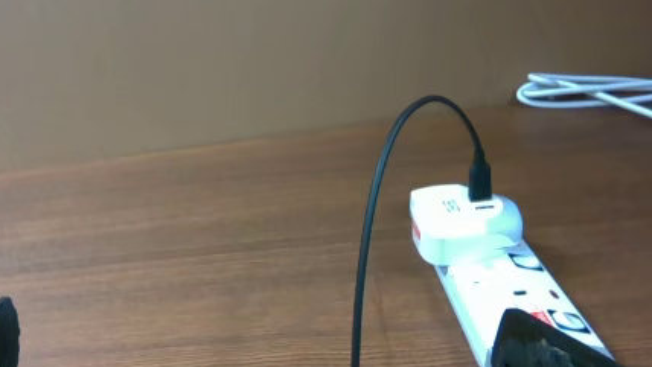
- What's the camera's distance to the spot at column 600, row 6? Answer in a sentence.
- I'd say 59.5 cm.
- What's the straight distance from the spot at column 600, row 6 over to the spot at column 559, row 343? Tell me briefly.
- Roughly 62.3 cm.
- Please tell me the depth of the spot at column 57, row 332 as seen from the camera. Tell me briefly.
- About 34.6 cm.
